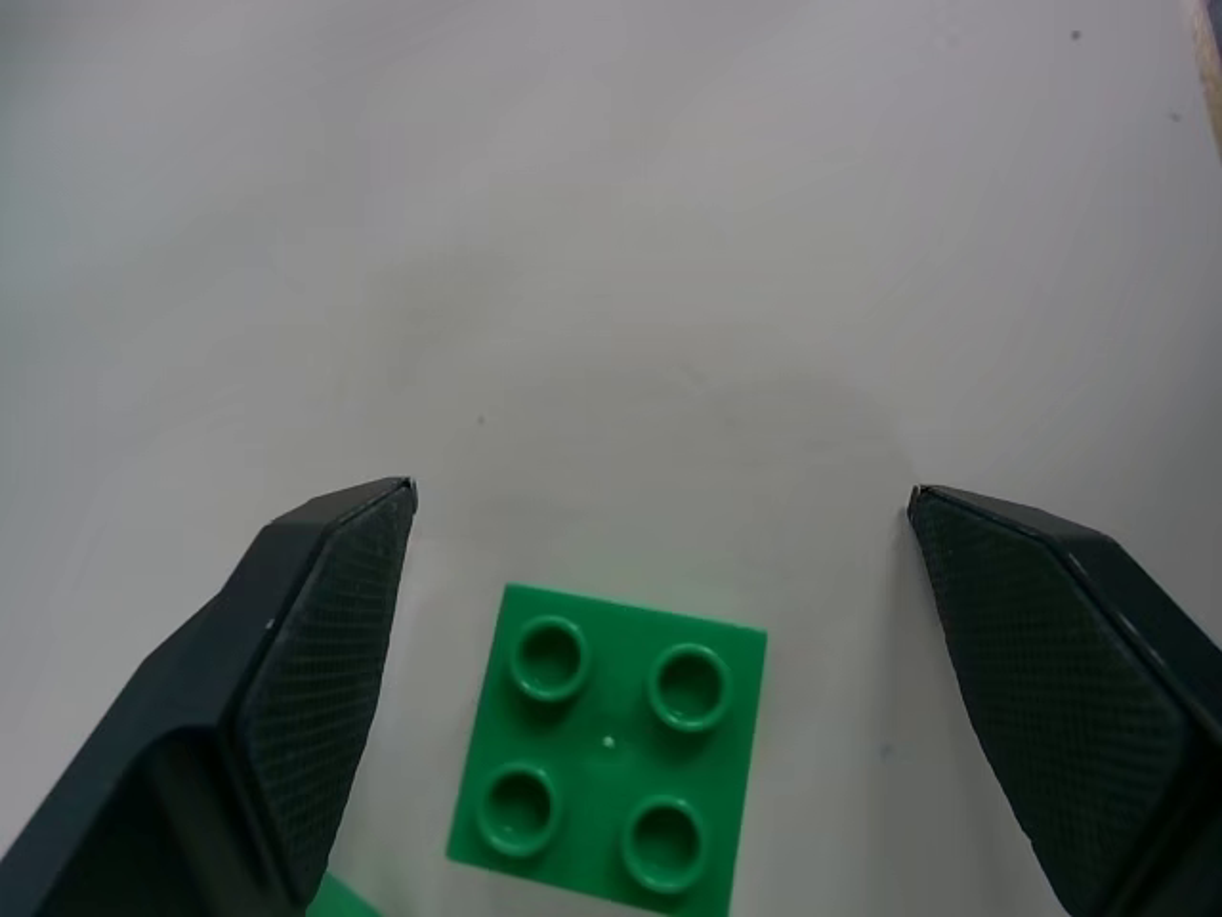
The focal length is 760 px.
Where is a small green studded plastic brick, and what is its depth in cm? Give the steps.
Location: (608, 770)
Edge pixels: (474, 727), (747, 778)
Span in the image = sqrt((747 - 474)^2 + (778 - 727)^2) = 278 px
Physical span: about 3.0 cm
Depth = focal length * physical span / span in the image = 760 * 3.0 / 278 = 8.2 cm
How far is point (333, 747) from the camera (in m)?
0.073
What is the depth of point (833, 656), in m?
0.099
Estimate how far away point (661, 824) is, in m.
0.078
